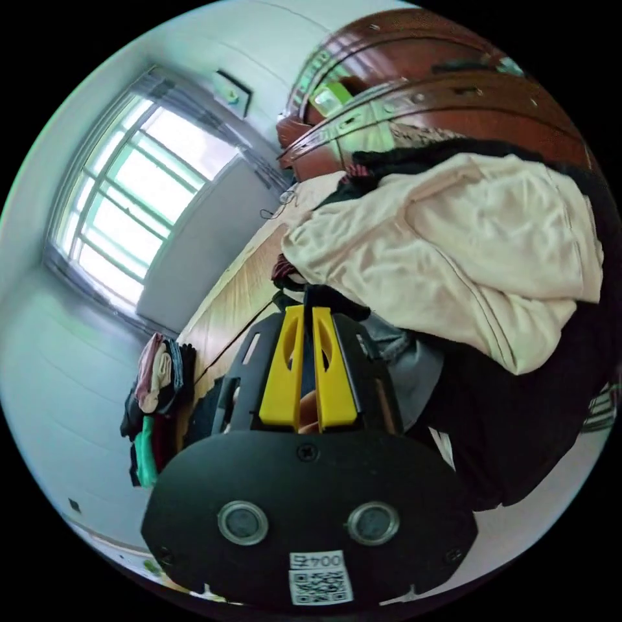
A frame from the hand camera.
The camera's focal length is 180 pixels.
**Question:** does the spot at [341, 250] sit further than 50 cm away from the lens
**Answer:** no

**Question:** Any idea how far the spot at [260, 196] is from the spot at [428, 281]? Answer in a sentence.
**Answer:** The vector from the spot at [260, 196] to the spot at [428, 281] has a length of 182.3 cm.

**Question:** I'd like the distance from the camera to the spot at [431, 383]. Answer in a sentence.
**Answer:** The spot at [431, 383] appears at a camera distance of 19.0 cm.

**Question:** Is the spot at [260, 196] nearer than 200 cm to the camera or not?
**Answer:** yes

